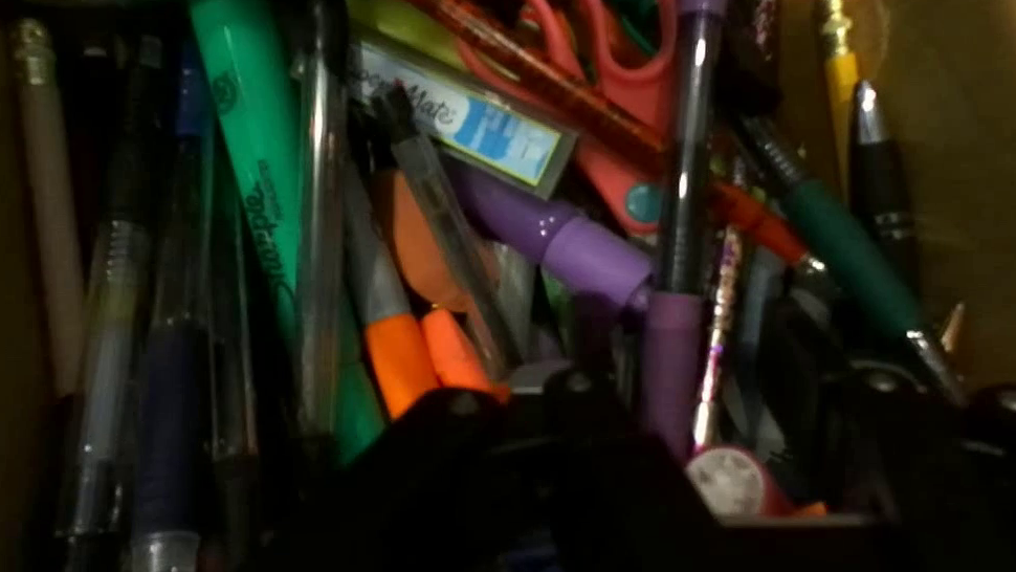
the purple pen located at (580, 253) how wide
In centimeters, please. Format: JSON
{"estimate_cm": 1.5}
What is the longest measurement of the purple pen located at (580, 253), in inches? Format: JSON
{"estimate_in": 2.2}
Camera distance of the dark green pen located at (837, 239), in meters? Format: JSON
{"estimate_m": 0.162}
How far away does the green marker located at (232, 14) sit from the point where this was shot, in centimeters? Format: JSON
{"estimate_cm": 16.8}
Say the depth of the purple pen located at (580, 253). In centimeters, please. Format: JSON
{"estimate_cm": 17.0}
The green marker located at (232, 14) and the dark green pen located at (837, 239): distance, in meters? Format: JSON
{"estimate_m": 0.139}
